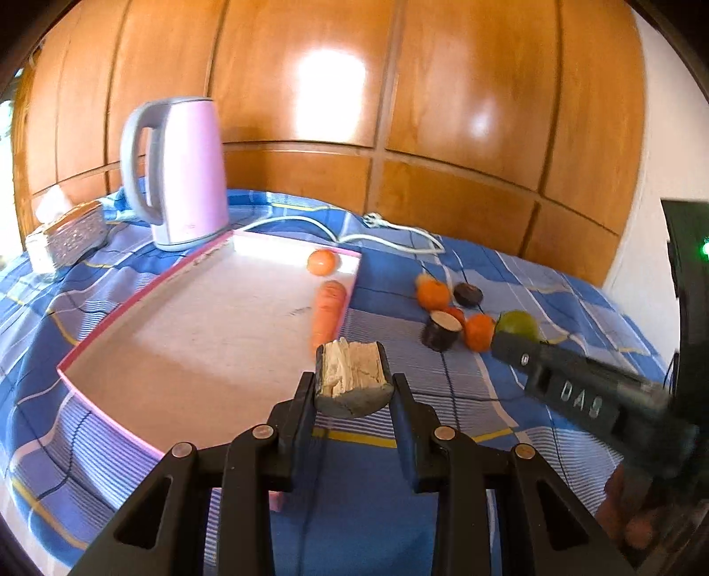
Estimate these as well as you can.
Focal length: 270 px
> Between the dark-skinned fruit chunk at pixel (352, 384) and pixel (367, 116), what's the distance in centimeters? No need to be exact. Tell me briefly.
Roughly 53 cm.
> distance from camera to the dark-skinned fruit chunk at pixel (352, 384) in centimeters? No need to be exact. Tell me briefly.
Approximately 10 cm.
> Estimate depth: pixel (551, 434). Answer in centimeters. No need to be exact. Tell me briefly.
Close to 17 cm.
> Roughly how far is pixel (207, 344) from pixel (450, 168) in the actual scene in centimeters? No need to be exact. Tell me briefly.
About 53 cm, straight-line.
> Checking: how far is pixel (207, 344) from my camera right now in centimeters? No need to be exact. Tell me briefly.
Looks like 21 cm.
